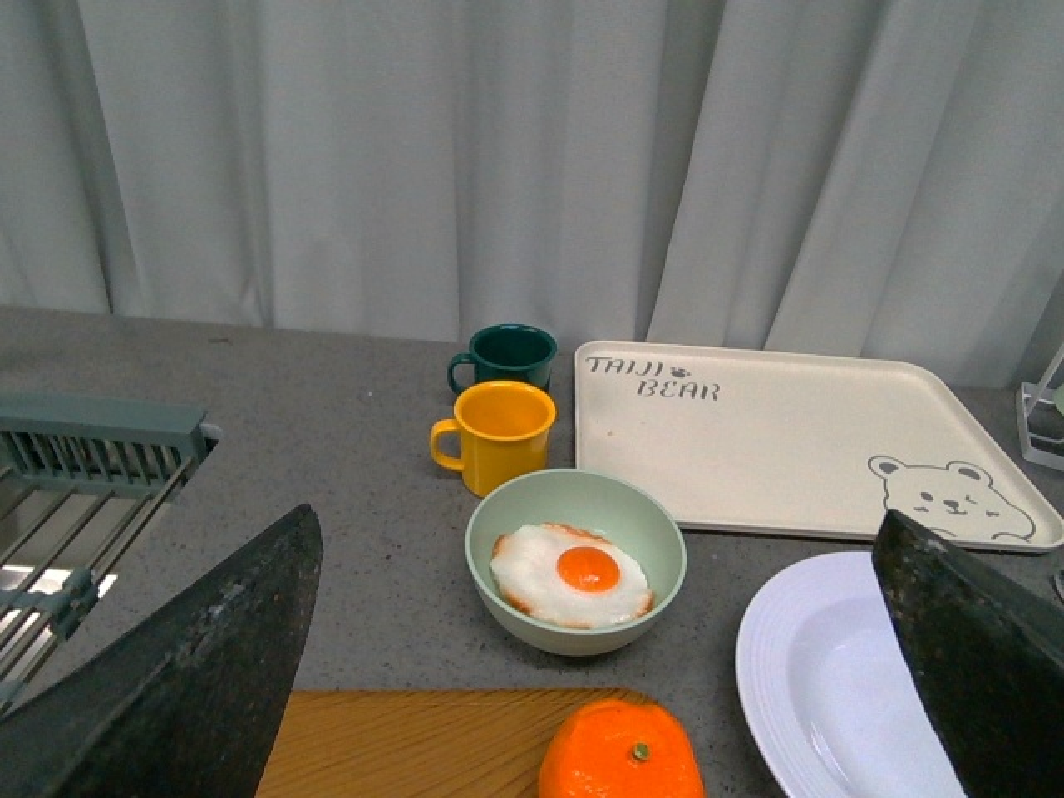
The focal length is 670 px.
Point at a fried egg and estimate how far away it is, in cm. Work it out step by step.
Pixel: (562, 574)
Opposite edges: (493, 556), (652, 598)
Size in the image = sqrt((652 - 493)^2 + (598 - 556)^2) = 164 px
Actual size ≈ 10.5 cm
Distance from the camera = focal length * actual size / size in the image = 670 * 10.5 / 164 = 42.9 cm
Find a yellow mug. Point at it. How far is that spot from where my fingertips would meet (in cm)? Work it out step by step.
Where the fingertips would meet: pixel (598, 529), depth ≈ 10.2 cm
Yellow mug: pixel (504, 416), depth ≈ 53.9 cm
Forward = object depth - fingertip depth = 53.9 - 10.2 = 43.7 cm
Right of the fingertips ≈ -3.2 cm
Down from the fingertips ≈ -1.2 cm
Straight-line distance = sqrt(forward^2 + right^2 + down^2) = sqrt(43.7^2 + (-3.2)^2 + (-1.2)^2) = 43.8 cm
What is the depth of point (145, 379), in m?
0.66
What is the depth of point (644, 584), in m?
0.43
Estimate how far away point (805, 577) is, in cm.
43.1
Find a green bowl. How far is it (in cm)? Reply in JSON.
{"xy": [574, 497], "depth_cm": 46.6}
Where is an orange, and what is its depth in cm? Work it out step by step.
Pixel: (615, 748)
Opposite edges: (549, 748), (690, 748)
Size in the image = 690 - 549 = 141 px
Actual size ≈ 6.3 cm
Distance from the camera = focal length * actual size / size in the image = 670 * 6.3 / 141 = 29.9 cm
